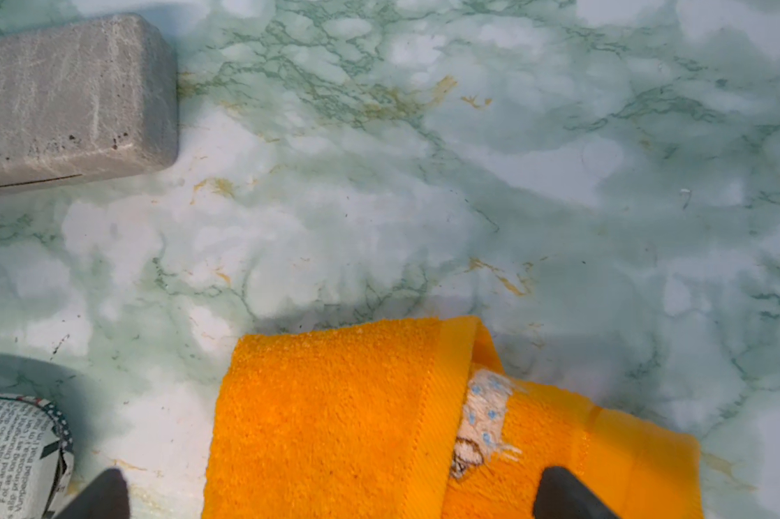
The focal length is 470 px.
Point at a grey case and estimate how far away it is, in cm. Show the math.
Location: (17, 109)
Opposite edges: (3, 36), (23, 185)
Size in the image = √((23 - 3)² + (185 - 36)²) = 150 px
Physical size ≈ 7.2 cm
Distance from the camera = focal length × physical size / size in the image = 470 × 7.2 / 150 = 22.6 cm
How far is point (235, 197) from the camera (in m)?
0.234
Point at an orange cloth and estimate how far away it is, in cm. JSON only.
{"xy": [336, 471], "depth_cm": 17.1}
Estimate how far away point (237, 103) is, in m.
0.242
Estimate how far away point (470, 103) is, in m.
0.225
